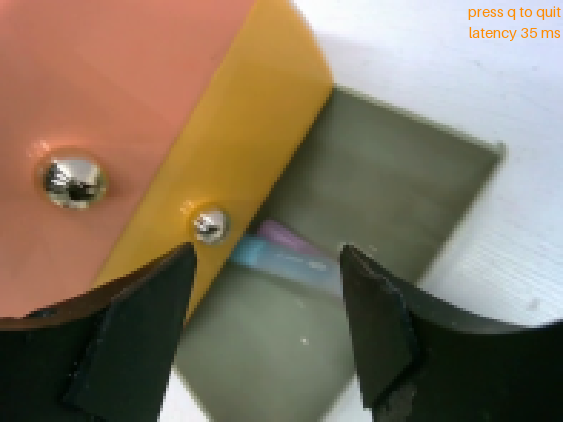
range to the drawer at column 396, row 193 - 0.204 m.
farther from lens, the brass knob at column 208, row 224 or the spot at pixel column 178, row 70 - The brass knob at column 208, row 224.
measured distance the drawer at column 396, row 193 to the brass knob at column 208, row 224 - 0.110 m.
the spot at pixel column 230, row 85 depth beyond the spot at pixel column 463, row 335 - 0.100 m.
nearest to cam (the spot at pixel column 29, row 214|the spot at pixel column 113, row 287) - The spot at pixel column 113, row 287.
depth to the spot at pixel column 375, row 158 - 0.208 m.
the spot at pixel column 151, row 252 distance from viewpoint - 0.167 m.
